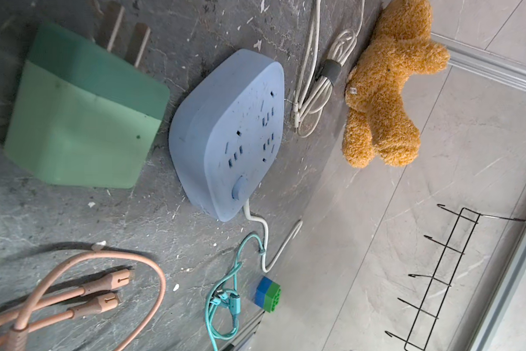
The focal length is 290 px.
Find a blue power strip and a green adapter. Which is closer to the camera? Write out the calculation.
Blue power strip: at (230, 128), depth ~ 17.2 cm
Green adapter: at (84, 111), depth ~ 9.4 cm
Compare the depths: 9.4 < 17.2
Closer to the camera: green adapter
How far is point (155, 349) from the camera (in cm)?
27.5
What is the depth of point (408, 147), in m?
0.470
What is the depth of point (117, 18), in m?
0.102
